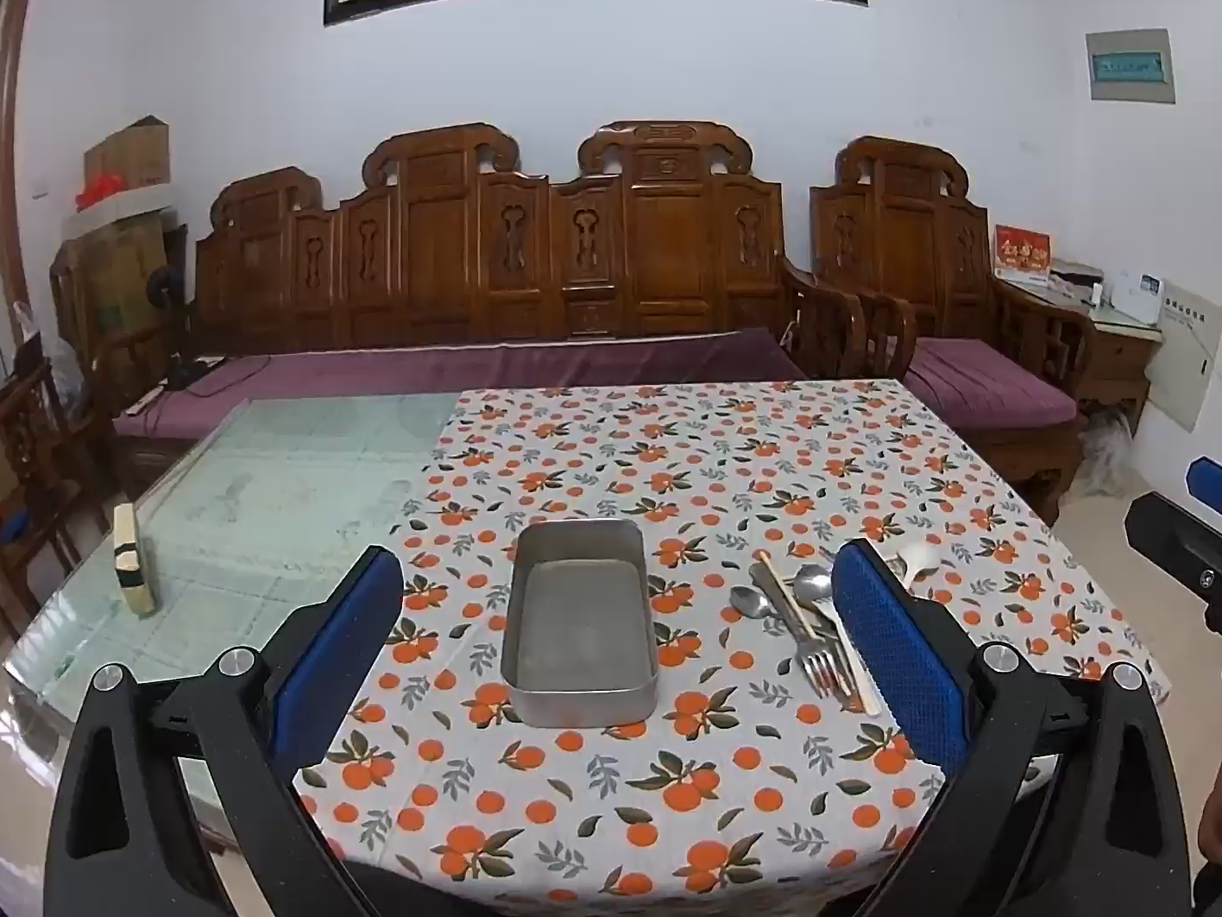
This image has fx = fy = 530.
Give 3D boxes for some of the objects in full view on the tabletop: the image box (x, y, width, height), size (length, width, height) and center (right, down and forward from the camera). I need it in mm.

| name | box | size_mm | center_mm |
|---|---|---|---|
| rectangular metal tray | [501, 519, 157, 209] | [218, 135, 52] | [-30, 144, 467] |

